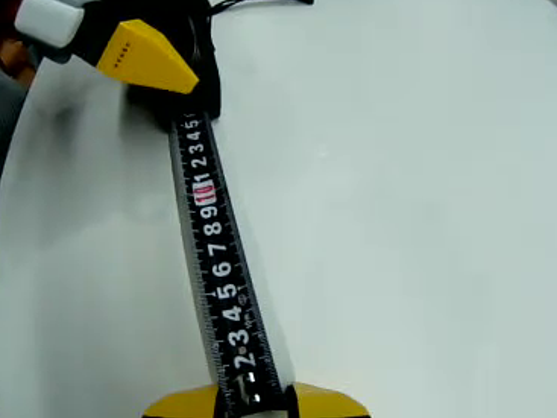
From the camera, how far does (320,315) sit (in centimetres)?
13.8

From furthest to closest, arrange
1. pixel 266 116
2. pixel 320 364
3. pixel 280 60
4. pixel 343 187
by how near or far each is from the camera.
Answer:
pixel 280 60 > pixel 266 116 > pixel 343 187 > pixel 320 364

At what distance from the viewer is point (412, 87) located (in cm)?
21.8

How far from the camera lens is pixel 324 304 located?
0.14 m

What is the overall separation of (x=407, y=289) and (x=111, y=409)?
15.4 centimetres

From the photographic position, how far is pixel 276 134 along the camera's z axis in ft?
0.62

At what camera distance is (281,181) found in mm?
173

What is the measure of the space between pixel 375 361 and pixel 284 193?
9.5 centimetres

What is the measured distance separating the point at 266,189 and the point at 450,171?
0.12m

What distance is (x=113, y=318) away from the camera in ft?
0.44

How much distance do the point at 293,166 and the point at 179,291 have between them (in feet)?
0.29

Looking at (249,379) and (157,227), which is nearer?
(249,379)

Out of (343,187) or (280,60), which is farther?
(280,60)

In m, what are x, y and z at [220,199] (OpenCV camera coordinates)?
(-0.027, -0.004, 0.149)

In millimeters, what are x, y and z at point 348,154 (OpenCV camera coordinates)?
(41, -32, 183)

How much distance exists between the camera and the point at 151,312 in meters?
0.14

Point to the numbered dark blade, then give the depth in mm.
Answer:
(217, 269), 129 mm

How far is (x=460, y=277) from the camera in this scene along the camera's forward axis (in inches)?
5.81
